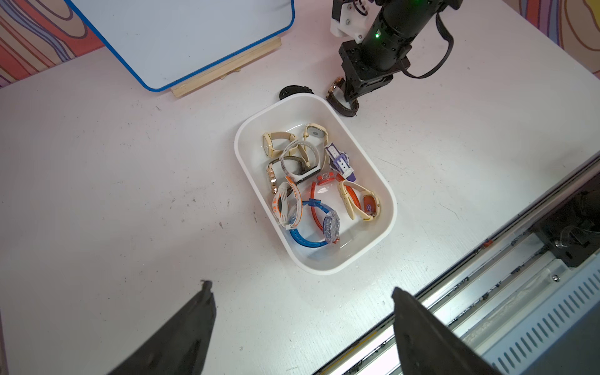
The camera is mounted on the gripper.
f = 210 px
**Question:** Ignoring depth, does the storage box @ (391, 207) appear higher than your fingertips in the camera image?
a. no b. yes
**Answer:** b

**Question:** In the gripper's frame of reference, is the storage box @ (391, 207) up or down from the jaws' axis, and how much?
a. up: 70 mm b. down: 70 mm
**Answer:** b

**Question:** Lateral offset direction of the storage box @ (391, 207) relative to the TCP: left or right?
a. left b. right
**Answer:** b

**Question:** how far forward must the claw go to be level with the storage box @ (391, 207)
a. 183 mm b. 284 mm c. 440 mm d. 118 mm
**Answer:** a

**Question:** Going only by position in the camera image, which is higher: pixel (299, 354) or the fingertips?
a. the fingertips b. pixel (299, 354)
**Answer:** a

